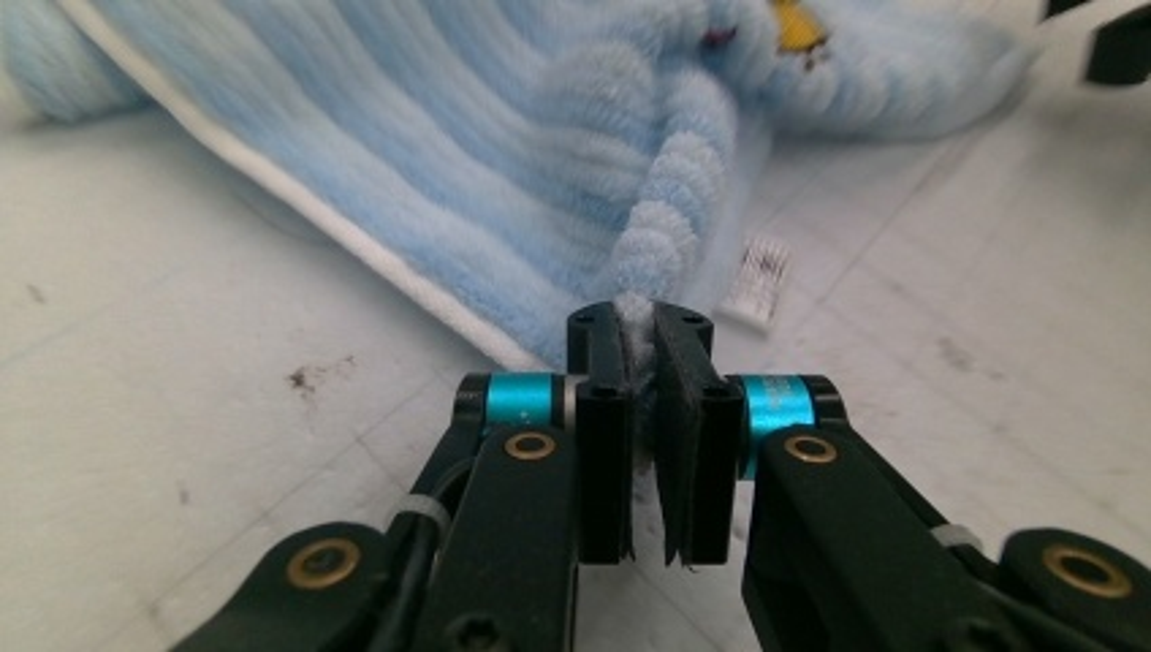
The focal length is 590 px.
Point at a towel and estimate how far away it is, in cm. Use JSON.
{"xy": [544, 150], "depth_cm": 14.2}
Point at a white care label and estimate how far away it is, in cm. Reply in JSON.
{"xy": [761, 281], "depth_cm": 14.2}
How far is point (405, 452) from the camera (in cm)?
11.1
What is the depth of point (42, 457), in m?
0.10
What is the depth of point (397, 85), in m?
0.15
